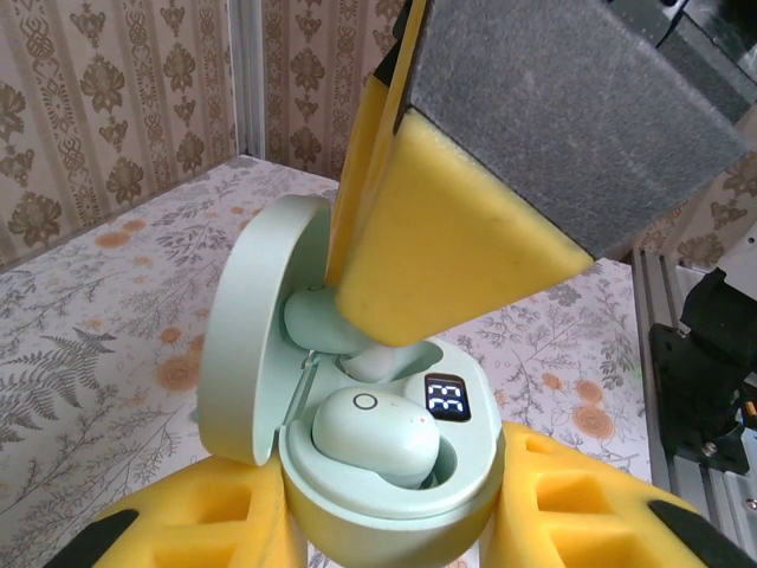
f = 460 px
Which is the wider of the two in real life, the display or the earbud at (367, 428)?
the earbud
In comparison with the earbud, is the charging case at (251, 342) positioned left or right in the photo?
left
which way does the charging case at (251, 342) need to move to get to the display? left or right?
right
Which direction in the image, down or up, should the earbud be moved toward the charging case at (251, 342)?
up
